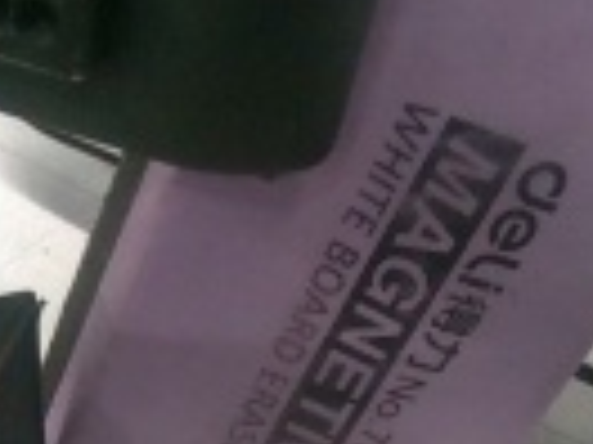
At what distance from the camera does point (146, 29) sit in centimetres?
8.8

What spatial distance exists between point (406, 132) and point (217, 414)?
4.9 centimetres

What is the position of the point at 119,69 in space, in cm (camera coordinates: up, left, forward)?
(1.4, 1.6, 9.0)

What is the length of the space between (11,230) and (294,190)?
199mm

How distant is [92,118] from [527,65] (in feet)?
0.130

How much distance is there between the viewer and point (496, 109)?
0.084 m

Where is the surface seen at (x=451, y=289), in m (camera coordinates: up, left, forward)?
(-0.008, -0.017, 0.112)

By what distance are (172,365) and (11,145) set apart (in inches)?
9.18

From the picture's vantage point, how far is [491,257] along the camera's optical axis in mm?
95

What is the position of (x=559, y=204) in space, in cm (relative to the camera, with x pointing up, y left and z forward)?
(0.1, -2.3, 8.9)

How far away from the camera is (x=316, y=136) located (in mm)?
96

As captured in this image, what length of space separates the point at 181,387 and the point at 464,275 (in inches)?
1.44

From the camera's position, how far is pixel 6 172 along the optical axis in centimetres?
31.6

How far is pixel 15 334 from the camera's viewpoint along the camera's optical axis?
0.290ft

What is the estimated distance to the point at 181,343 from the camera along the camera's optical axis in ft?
0.375

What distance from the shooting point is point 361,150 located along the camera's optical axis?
0.106m

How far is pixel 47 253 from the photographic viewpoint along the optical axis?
0.903 ft
